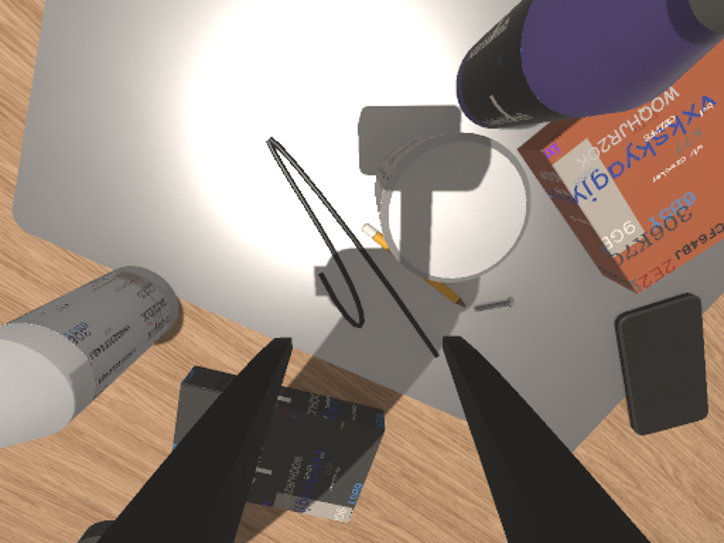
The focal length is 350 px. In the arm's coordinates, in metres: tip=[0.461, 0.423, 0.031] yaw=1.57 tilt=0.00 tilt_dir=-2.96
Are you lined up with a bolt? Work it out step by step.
Bolt: at (495, 306)
Where the gripper would land: (366, 264)
Offset right in the image ≈ 0.111 m
Offset up in the image ≈ -0.037 m
Image right, in the arm's axes = (cos(yaw), sin(yaw)) = (cos(1.57), sin(1.57)) = (0.001, 1.000)
Image up, in the arm's axes = (-sin(yaw), cos(yaw)) = (-1.000, 0.001)
Move = offset right * image right + offset up * image up = 0.111 * (0.001, 1.000) + (-0.037) * (-1.000, 0.001) = (0.037, 0.111) m
Target = tip + move = (0.461, 0.423) + (0.037, 0.111) = (0.498, 0.534) m
Length of the move = sqrt(0.037^2 + 0.111^2) = 0.117 m
Lined up (within 0.02 m)? 0.117 >= 0.02, so no
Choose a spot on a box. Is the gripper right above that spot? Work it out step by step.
Box: at (641, 177)
Where the gripper would land: (366, 264)
Offset right in the image ≈ 0.182 m
Offset up in the image ≈ 0.072 m
Image right, in the arm's axes = (cos(yaw), sin(yaw)) = (cos(1.57), sin(1.57)) = (0.001, 1.000)
Image up, in the arm's axes = (-sin(yaw), cos(yaw)) = (-1.000, 0.001)
Move = offset right * image right + offset up * image up = 0.182 * (0.001, 1.000) + 0.072 * (-1.000, 0.001) = (-0.072, 0.182) m
Target = tip + move = (0.461, 0.423) + (-0.072, 0.182) = (0.389, 0.605) m
Length of the move = sqrt((-0.072)^2 + 0.182^2) = 0.196 m
Lined up (within 0.02 m)? 0.196 >= 0.02, so no
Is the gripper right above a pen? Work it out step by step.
Pen: at (439, 287)
Where the gripper would land: (366, 264)
Offset right in the image ≈ 0.061 m
Offset up in the image ≈ -0.018 m
Image right, in the arm's axes = (cos(yaw), sin(yaw)) = (cos(1.57), sin(1.57)) = (0.001, 1.000)
Image up, in the arm's axes = (-sin(yaw), cos(yaw)) = (-1.000, 0.001)
Move = offset right * image right + offset up * image up = 0.061 * (0.001, 1.000) + (-0.018) * (-1.000, 0.001) = (0.018, 0.061) m
Target = tip + move = (0.461, 0.423) + (0.018, 0.061) = (0.479, 0.484) m
Length of the move = sqrt(0.018^2 + 0.061^2) = 0.064 m
Lined up (within 0.02 m)? 0.064 >= 0.02, so no
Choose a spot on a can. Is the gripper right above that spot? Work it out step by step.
Can: at (451, 205)
Where the gripper would land: (366, 264)
Offset right in the image ≈ 0.042 m
Offset up in the image ≈ 0.067 m
Image right, in the arm's axes = (cos(yaw), sin(yaw)) = (cos(1.57), sin(1.57)) = (0.001, 1.000)
Image up, in the arm's axes = (-sin(yaw), cos(yaw)) = (-1.000, 0.001)
Move = offset right * image right + offset up * image up = 0.042 * (0.001, 1.000) + 0.067 * (-1.000, 0.001) = (-0.067, 0.042) m
Target = tip + move = (0.461, 0.423) + (-0.067, 0.042) = (0.394, 0.465) m
Length of the move = sqrt((-0.067)^2 + 0.042^2) = 0.079 m
Lined up (within 0.02 m)? 0.079 >= 0.02, so no
